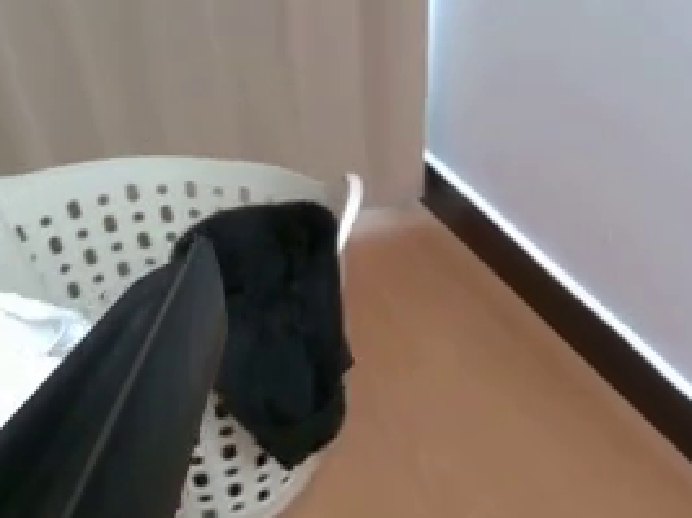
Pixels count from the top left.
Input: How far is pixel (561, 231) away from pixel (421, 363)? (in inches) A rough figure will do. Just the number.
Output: 11
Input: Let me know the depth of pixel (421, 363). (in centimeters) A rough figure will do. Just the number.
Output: 122
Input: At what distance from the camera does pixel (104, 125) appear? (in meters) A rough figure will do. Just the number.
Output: 1.22
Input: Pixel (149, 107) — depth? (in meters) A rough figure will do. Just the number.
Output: 1.24
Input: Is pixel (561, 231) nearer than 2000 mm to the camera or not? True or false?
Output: true
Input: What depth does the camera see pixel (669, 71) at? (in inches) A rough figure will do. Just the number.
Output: 36
